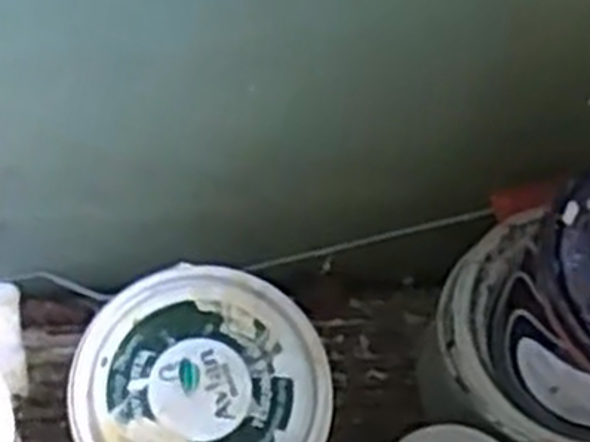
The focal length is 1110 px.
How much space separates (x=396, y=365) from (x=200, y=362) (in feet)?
0.857

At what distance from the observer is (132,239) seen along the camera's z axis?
0.904 metres

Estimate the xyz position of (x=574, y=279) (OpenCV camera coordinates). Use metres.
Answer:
(0.151, 0.032, 0.631)

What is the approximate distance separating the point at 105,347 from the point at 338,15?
28.2cm

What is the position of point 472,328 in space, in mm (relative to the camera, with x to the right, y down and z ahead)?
(123, 76, 805)

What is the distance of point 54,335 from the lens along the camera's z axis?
98.3 cm

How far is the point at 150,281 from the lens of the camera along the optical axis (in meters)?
0.809

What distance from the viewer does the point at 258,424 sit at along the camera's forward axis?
0.765 m

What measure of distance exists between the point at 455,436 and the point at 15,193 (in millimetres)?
368

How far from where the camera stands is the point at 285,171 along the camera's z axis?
857 mm

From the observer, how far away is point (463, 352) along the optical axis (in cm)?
80.5

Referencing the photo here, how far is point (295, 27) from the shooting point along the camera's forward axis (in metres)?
0.704

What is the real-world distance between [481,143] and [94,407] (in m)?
0.338

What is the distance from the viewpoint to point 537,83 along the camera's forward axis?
76.7 centimetres

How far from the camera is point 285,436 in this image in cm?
76.7

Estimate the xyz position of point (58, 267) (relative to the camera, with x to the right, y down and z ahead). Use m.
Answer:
(-0.199, 0.039, 0.922)
